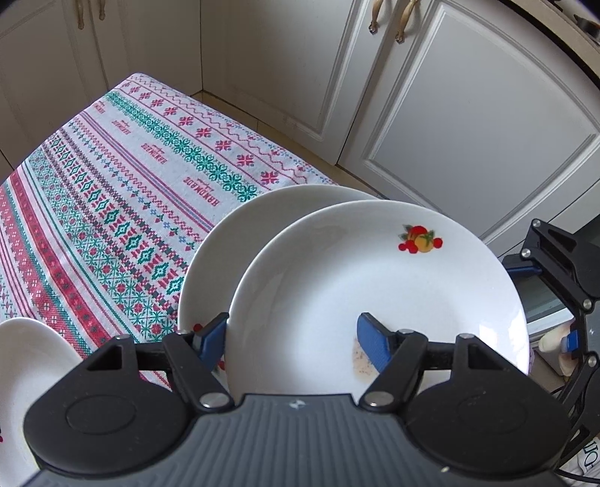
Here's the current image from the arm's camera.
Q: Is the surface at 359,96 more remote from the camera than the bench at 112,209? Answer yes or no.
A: Yes
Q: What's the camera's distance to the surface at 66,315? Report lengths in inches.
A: It's roughly 6.1 inches from the lens.
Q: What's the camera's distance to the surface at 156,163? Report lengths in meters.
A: Maybe 0.221 meters.
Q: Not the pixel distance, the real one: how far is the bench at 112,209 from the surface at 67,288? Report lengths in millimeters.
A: They're about 76 millimeters apart.
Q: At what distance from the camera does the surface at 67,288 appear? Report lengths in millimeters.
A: The depth is 163 millimeters.
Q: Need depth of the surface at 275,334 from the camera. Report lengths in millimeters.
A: It's 150 millimeters away.
